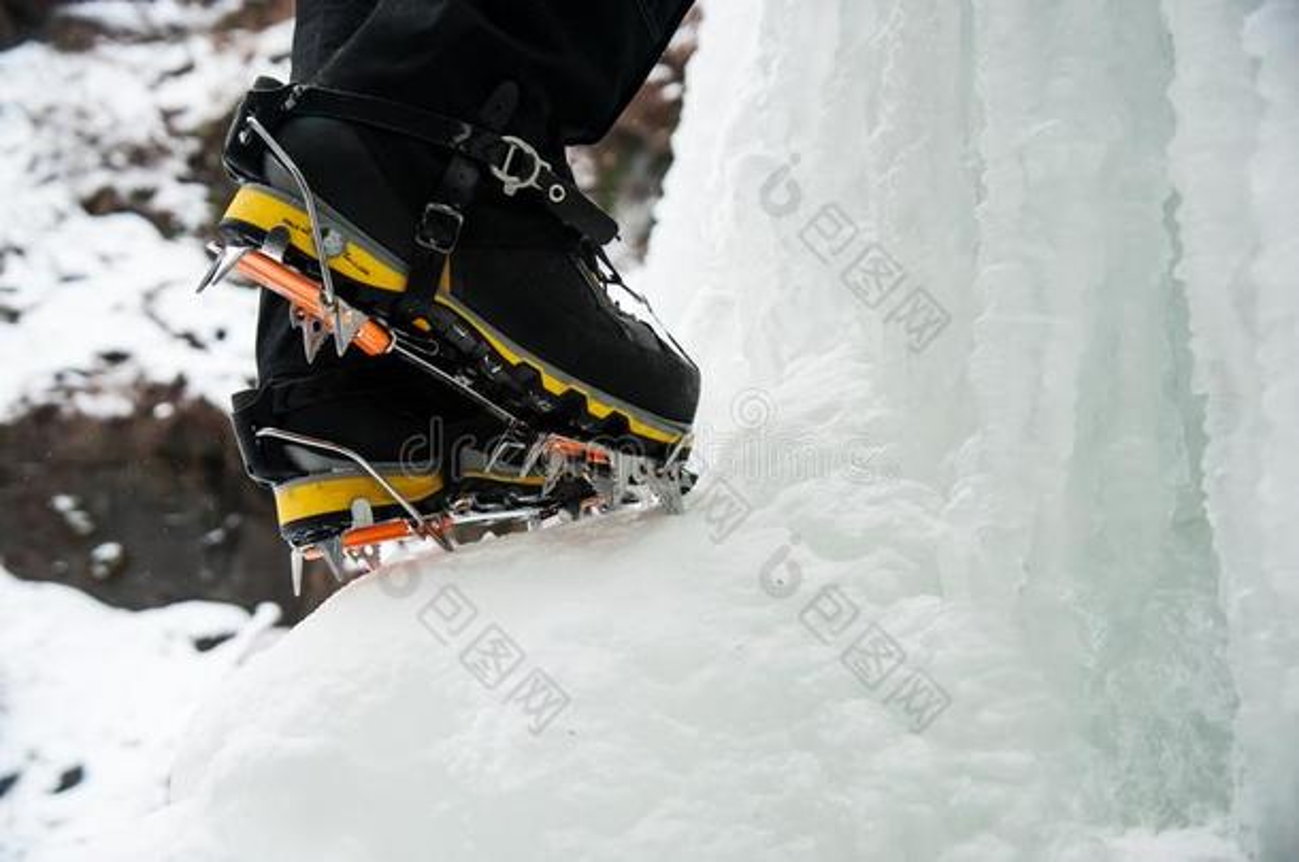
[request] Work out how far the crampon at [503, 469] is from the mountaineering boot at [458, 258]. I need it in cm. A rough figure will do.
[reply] 17 cm
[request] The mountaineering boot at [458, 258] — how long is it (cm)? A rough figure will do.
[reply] 30 cm
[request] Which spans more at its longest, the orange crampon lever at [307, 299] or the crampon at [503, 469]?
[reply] The crampon
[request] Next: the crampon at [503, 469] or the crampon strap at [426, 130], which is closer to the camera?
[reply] The crampon strap
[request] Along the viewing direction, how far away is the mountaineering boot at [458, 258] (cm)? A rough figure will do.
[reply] 75 cm
